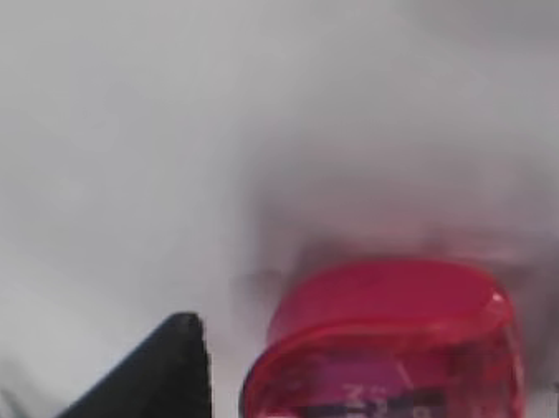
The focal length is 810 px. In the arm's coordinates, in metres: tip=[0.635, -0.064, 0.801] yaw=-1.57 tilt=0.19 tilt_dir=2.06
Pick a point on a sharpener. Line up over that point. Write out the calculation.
Sharpener: pixel (387, 395)
Where the gripper would land: (382, 334)
Gap right in the image ≈ 0.003 m
Gap up in the image ≈ -0.002 m
Image right, in the arm's axes = (cos(yaw), sin(yaw)) = (cos(-1.57), sin(-1.57)) = (0.001, -1.000)
Image up, in the arm's axes = (-sin(yaw), cos(yaw)) = (1.000, 0.001)
Move = gap right * image right + gap up * image up = 0.003 * (0.001, -1.000) + (-0.002) * (1.000, 0.001) = (-0.002, -0.003) m
Goal = tip + move = (0.635, -0.064) + (-0.002, -0.003) = (0.633, -0.067) m
Distance to move = sqrt((-0.002)^2 + (-0.003)^2) = 0.004 m
Lined up before moving (within 0.02 m)? 0.004 < 0.02, so yes
